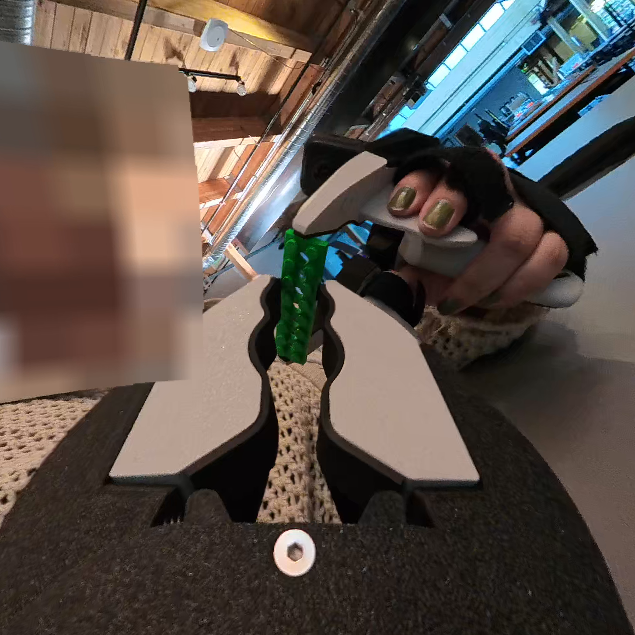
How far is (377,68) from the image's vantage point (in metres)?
4.677

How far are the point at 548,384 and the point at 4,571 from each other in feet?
0.829

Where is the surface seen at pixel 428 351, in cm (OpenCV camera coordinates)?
(2.8, 0.9, 9.4)

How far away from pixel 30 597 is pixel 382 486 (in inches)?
2.17

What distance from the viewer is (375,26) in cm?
408.3

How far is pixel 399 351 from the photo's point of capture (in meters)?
0.093

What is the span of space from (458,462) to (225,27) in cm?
363.9

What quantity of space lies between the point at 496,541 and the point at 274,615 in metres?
0.035

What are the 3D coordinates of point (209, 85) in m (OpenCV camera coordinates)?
(-1.182, -2.538, 3.698)

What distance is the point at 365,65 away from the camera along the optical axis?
4.627m

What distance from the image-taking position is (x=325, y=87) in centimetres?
449.8

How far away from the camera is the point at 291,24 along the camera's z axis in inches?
153.07

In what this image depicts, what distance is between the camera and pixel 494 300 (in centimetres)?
19.6

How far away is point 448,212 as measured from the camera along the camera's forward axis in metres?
0.142

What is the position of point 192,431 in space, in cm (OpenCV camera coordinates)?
(-2.5, 2.3, 7.0)

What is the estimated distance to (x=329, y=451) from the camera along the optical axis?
73mm
